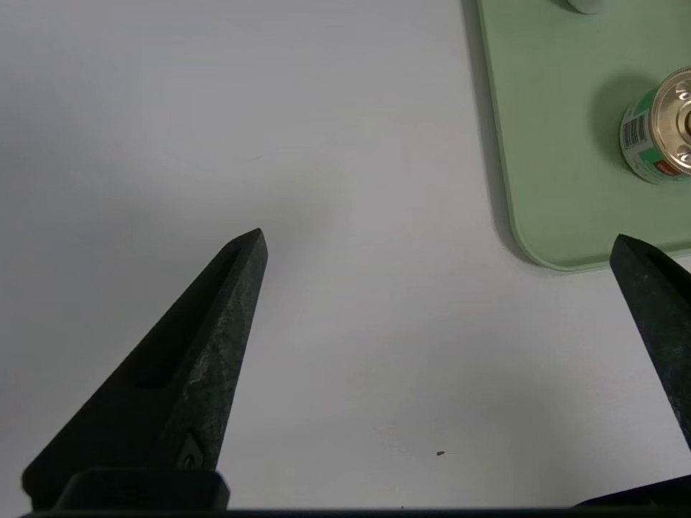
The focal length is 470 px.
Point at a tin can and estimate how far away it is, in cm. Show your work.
Pixel: (687, 124)
Opposite edges: (680, 69), (690, 175)
Apparent size = √((690 - 680)² + (175 - 69)²) = 106 px
Physical size ≈ 6.3 cm
Depth = focal length · physical size / apparent size = 470 · 6.3 / 106 = 27.9 cm
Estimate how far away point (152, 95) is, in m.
0.260
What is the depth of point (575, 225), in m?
0.291
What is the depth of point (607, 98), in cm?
30.0
